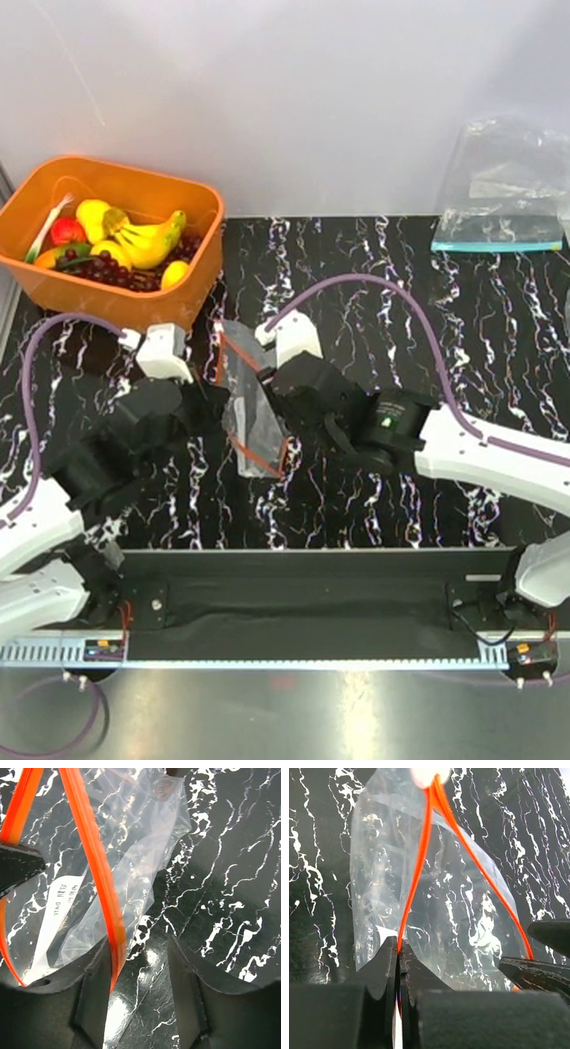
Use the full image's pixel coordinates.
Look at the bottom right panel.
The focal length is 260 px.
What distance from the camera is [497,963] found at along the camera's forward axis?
42.2cm

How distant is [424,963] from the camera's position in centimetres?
10.2

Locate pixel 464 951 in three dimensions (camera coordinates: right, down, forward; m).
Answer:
(0.052, 0.066, 0.397)

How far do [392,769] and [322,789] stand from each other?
0.135 meters

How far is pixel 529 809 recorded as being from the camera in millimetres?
606

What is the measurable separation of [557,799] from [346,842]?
0.581m

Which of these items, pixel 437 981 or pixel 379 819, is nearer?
pixel 437 981

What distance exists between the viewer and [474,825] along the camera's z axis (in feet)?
1.624

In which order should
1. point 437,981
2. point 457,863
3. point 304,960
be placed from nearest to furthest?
point 437,981 → point 304,960 → point 457,863

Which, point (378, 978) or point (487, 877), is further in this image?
point (487, 877)

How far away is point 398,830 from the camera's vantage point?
1.299 feet

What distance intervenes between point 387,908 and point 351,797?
179mm

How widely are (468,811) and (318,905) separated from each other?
339 mm

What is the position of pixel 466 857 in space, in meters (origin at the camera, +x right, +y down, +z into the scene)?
(0.065, -0.090, 0.461)

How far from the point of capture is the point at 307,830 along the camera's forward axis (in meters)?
0.325

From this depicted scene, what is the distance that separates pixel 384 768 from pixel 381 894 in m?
0.228

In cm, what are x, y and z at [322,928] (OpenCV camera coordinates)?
(-13.1, 2.5, 30.1)

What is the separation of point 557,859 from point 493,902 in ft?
0.815

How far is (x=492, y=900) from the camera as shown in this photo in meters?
0.461

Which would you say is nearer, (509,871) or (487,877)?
(487,877)

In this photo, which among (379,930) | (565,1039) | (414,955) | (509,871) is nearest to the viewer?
(565,1039)

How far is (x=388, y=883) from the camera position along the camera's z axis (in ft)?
1.174

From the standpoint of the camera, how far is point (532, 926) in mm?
198
